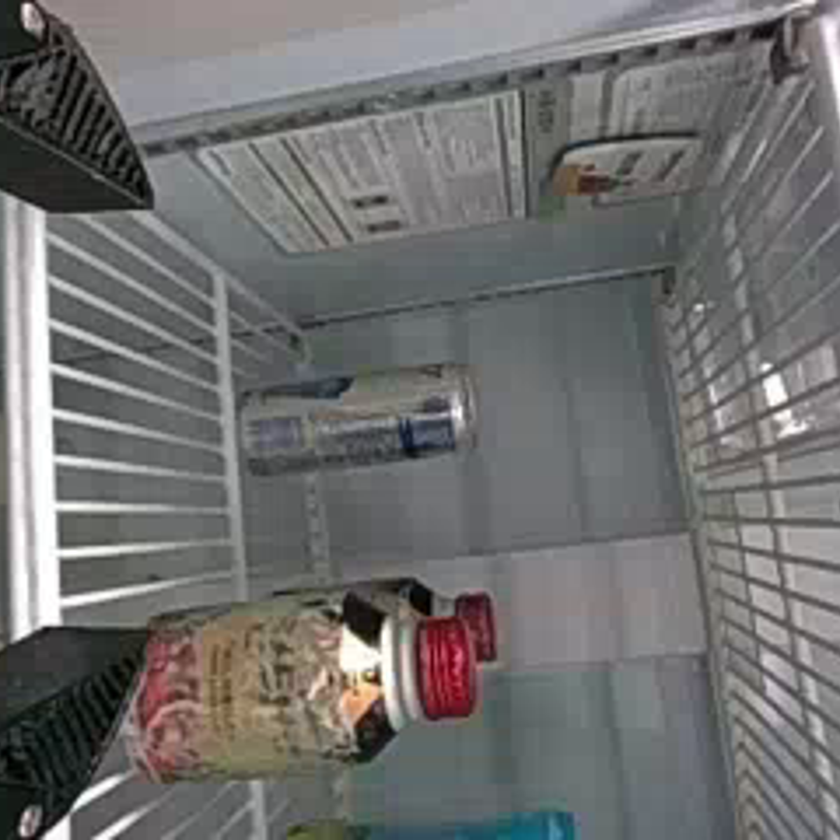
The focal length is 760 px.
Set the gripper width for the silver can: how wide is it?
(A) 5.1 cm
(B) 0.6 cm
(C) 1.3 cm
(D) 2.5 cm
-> (A) 5.1 cm
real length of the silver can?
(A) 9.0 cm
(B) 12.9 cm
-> (B) 12.9 cm
